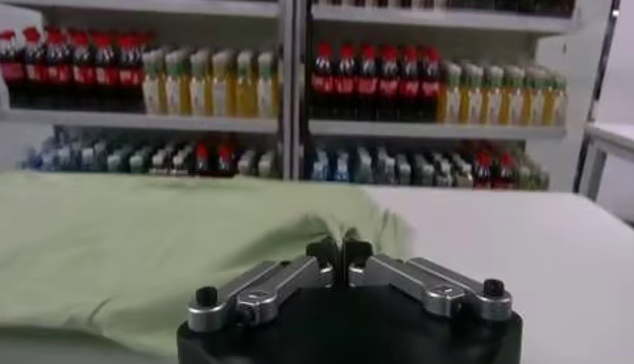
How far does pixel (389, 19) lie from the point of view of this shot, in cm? roughly 137.0 cm
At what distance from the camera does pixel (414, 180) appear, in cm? roughly 152.6 cm
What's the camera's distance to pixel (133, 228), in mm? roughly 509 mm
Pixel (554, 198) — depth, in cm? roughly 64.2 cm
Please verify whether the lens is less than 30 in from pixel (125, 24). no
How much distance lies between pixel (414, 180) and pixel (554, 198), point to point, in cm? roughly 88.5 cm
